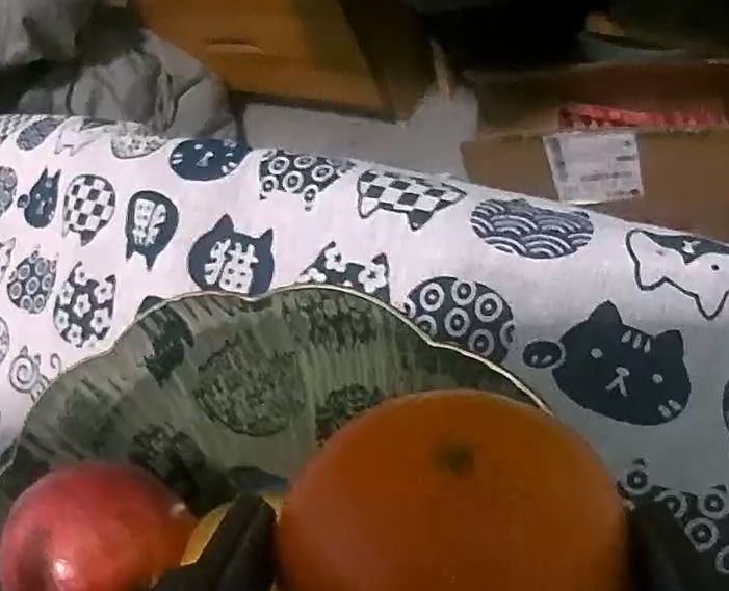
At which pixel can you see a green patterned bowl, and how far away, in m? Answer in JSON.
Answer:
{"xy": [226, 344], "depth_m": 0.238}

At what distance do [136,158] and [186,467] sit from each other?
145mm

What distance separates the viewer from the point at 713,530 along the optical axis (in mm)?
138

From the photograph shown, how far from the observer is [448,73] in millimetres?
745

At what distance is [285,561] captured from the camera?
10.1cm

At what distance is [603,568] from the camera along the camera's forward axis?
9.0 cm

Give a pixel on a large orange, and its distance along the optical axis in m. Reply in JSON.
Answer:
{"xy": [454, 562], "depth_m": 0.087}

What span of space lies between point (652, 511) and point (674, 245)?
4.39 inches

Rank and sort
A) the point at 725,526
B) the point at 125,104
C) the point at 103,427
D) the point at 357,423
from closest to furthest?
the point at 357,423 < the point at 725,526 < the point at 103,427 < the point at 125,104

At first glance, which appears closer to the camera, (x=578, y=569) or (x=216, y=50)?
(x=578, y=569)

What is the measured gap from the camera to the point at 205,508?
225 millimetres

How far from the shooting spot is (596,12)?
1.927 feet

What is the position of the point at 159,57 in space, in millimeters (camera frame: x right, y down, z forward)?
(-273, -312, 773)

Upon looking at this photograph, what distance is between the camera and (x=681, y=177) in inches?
18.83

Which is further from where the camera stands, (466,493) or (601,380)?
(601,380)

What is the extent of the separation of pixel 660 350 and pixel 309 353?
0.386 ft

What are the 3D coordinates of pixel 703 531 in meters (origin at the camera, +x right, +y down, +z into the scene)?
(0.086, 0.060, 0.139)

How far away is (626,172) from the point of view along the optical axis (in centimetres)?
49.1

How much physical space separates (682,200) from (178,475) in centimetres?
45.6
